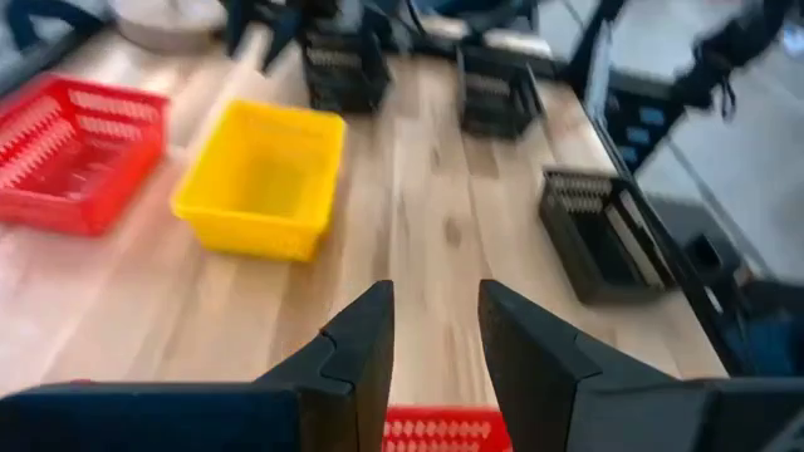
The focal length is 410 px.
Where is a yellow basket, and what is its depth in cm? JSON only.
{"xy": [253, 200], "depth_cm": 39.6}
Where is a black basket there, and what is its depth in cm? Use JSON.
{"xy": [353, 93], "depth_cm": 51.9}
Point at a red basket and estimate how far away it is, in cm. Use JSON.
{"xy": [82, 129], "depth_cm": 39.3}
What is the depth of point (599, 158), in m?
0.582
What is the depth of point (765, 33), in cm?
66.0
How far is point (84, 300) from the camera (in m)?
0.300
